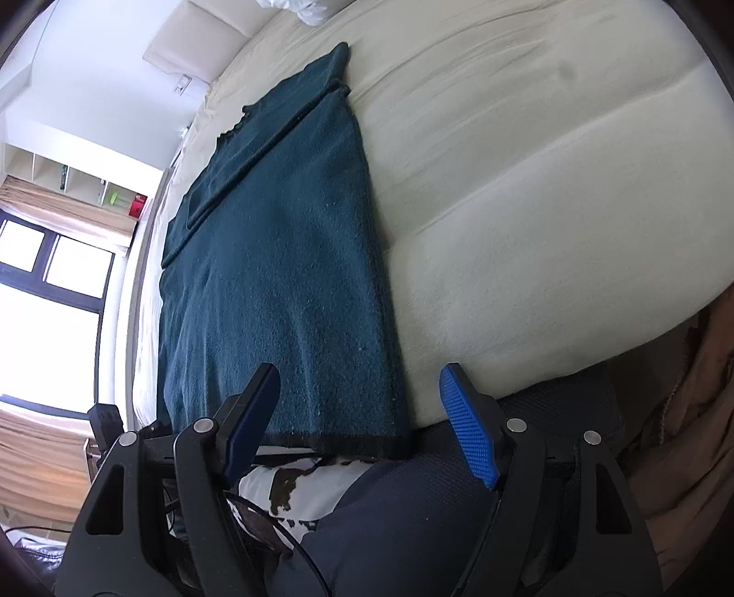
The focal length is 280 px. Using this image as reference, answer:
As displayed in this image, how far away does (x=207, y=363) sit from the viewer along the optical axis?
0.993 ft

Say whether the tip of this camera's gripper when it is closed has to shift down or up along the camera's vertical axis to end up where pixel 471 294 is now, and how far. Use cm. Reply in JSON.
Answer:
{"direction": "up", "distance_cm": 3.7}

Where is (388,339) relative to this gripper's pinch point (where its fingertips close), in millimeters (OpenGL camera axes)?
(15, 11, -32)

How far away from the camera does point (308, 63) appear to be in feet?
1.218

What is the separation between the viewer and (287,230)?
0.852 feet

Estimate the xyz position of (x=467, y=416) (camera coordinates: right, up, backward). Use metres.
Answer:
(0.035, -0.040, -0.082)

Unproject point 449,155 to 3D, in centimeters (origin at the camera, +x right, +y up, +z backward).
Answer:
(6.0, 9.4, -17.0)

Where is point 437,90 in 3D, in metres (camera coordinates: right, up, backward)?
(0.065, 0.172, -0.188)

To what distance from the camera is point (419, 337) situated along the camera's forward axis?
0.153 meters

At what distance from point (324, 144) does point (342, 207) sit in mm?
98

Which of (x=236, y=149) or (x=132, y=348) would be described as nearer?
(x=236, y=149)

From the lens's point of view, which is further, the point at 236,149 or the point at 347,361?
the point at 236,149

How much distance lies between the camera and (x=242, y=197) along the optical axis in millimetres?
357

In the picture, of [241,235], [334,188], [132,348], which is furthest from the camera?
[132,348]

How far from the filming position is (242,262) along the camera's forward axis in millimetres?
303

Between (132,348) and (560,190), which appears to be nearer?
(560,190)

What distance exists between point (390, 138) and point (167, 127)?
269.3cm

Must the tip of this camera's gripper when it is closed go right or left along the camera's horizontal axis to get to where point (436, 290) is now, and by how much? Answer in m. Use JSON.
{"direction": "right", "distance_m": 0.041}

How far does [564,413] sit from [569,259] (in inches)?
2.77

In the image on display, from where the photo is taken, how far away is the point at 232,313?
29.0 centimetres

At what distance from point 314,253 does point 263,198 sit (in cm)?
14.6

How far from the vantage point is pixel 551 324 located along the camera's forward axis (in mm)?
109

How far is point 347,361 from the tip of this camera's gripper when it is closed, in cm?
4.4

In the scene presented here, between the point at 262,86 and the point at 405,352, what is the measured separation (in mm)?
656

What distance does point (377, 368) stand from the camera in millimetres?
158

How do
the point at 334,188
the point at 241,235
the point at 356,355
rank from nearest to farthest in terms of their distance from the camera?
the point at 356,355 < the point at 334,188 < the point at 241,235

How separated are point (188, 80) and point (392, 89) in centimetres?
247.5
